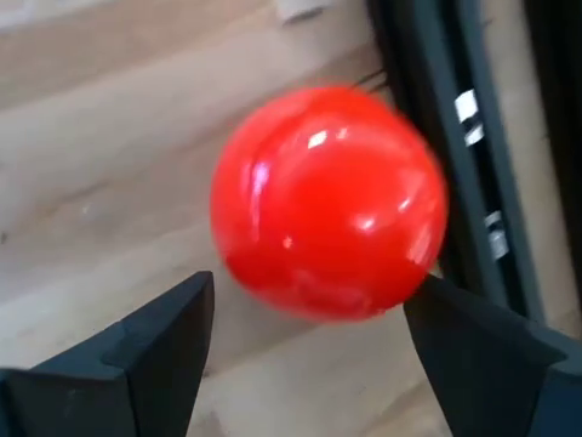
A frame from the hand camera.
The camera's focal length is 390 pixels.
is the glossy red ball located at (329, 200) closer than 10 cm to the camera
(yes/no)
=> Yes.
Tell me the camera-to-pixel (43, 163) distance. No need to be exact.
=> Approximately 10 cm.
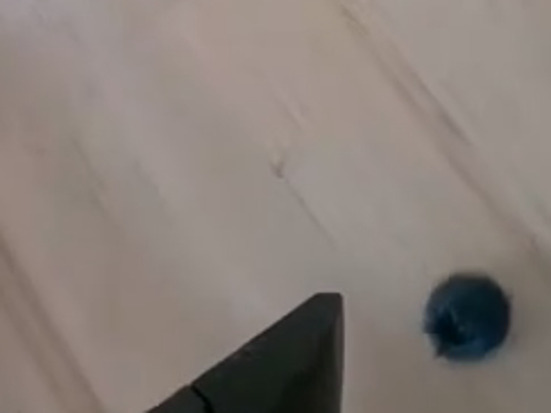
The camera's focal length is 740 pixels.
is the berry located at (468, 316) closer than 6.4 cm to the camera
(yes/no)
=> No.
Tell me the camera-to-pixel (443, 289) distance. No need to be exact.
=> Approximately 13 cm.
